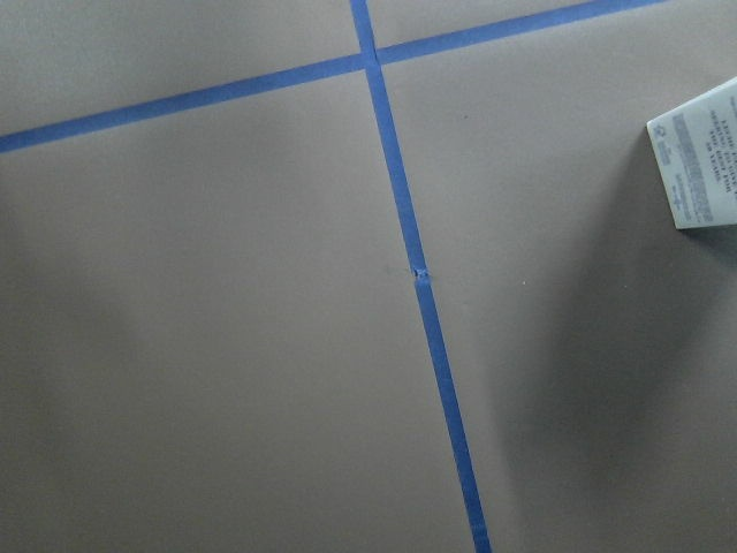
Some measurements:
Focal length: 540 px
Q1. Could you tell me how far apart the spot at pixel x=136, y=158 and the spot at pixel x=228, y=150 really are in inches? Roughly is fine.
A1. approx. 2 inches

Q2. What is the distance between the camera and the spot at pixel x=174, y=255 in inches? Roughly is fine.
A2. approx. 13 inches

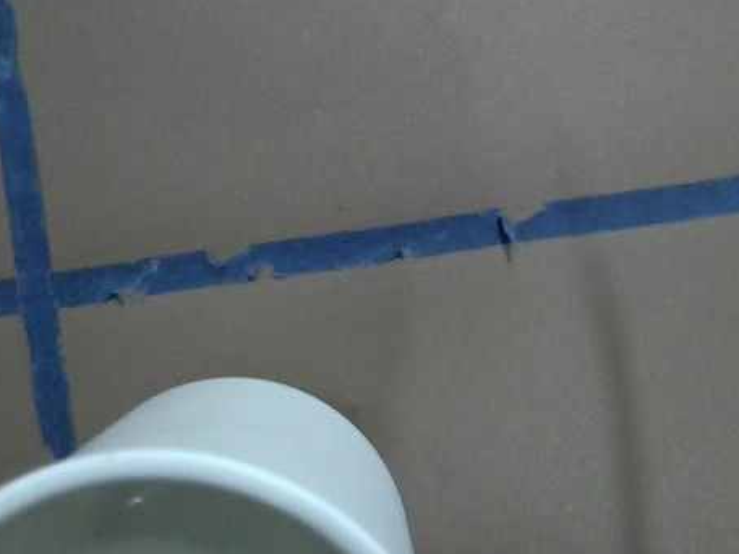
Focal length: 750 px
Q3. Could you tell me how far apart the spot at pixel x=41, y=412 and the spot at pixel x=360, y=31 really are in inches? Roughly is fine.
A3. approx. 5 inches

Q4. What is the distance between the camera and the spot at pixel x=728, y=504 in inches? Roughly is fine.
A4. approx. 8 inches

